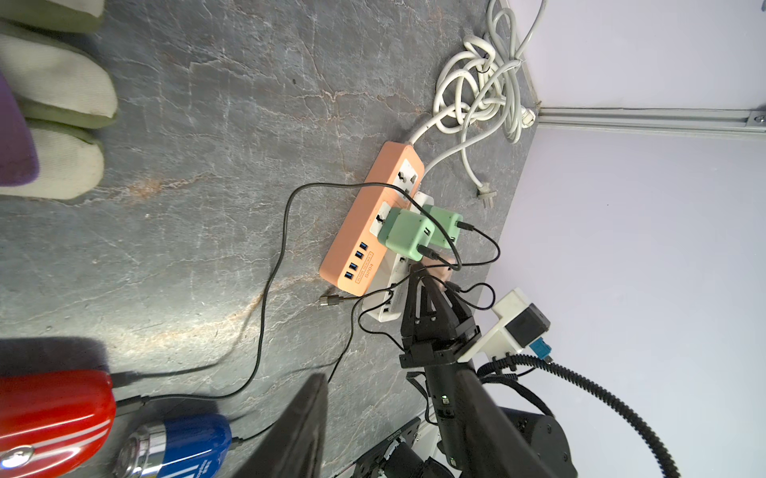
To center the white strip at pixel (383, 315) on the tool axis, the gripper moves 0.1 inches left and 5.6 inches down.
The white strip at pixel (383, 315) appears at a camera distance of 13.0 inches.
